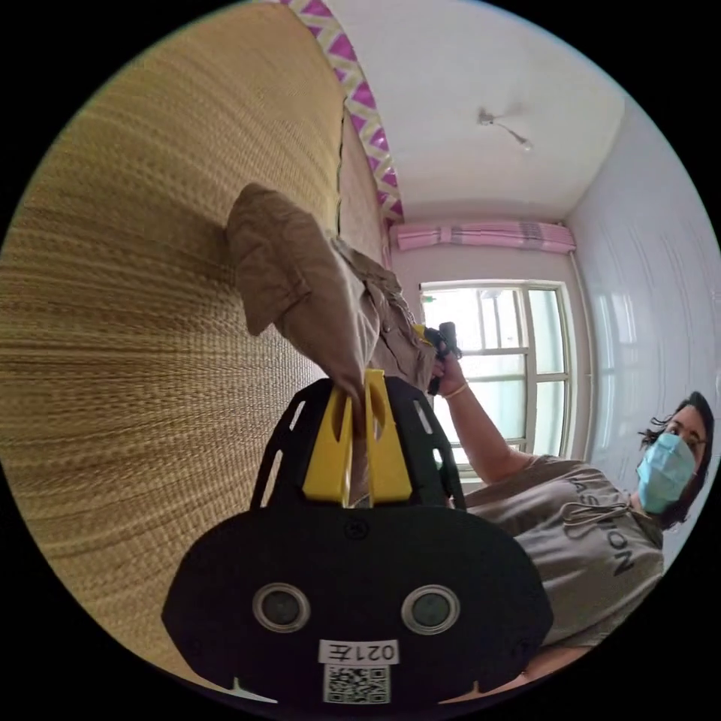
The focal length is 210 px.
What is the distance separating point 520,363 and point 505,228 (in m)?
1.747

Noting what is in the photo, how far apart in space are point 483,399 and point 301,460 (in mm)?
2958

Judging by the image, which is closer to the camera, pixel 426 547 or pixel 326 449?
pixel 426 547

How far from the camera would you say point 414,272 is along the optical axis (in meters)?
2.358

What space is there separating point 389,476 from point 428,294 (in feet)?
8.783

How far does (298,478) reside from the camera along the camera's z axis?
2.56 inches

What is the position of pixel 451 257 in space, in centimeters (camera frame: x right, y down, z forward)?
(108.0, -132.4, 224.8)

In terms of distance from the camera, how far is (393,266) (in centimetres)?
240.0

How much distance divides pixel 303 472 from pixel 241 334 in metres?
0.222

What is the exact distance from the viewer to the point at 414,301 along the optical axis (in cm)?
236.7

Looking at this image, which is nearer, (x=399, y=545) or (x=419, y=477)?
(x=399, y=545)

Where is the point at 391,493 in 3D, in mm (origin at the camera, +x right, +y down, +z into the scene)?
(9, 41, 62)

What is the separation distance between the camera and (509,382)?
2438mm

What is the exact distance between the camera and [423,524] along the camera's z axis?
4.7 centimetres

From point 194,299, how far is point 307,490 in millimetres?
204

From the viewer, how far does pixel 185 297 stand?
149mm

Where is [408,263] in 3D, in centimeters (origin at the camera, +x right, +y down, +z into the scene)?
(56.0, -126.1, 236.5)

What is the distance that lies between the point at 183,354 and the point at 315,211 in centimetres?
53.1

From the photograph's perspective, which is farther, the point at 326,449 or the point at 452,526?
the point at 326,449

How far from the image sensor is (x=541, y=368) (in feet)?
7.537

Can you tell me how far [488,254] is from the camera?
2144 millimetres
